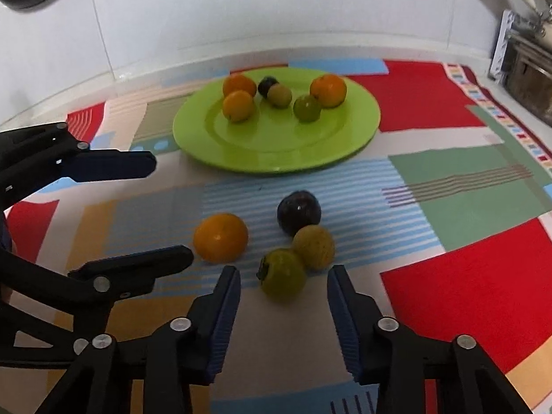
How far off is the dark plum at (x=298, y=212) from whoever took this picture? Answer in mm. 174 millimeters
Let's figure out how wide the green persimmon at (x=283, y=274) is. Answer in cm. 2.6 centimeters
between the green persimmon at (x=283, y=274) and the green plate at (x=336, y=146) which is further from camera The green plate
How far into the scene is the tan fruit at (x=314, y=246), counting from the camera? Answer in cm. 15.6 centimeters
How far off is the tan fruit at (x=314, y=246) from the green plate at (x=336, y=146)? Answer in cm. 10.6 centimeters
